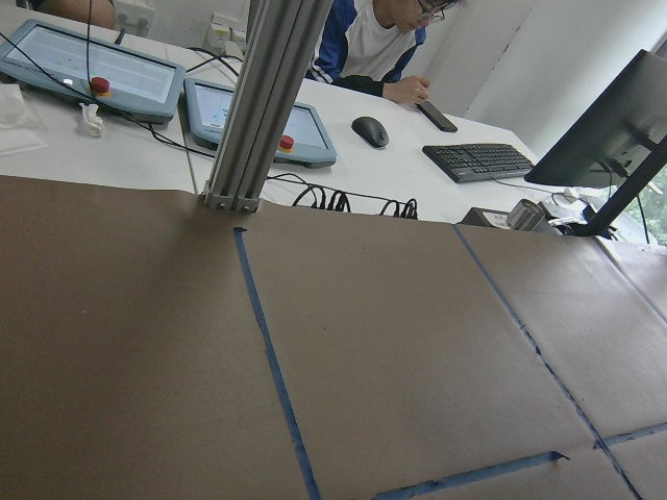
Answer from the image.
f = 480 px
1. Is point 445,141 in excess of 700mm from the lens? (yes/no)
yes
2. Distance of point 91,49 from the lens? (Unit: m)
approx. 0.928m
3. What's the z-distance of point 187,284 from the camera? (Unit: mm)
approx. 518mm
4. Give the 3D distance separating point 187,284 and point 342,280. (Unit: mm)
approx. 197mm
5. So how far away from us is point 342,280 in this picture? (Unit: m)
approx. 0.622m
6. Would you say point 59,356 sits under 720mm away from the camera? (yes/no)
yes
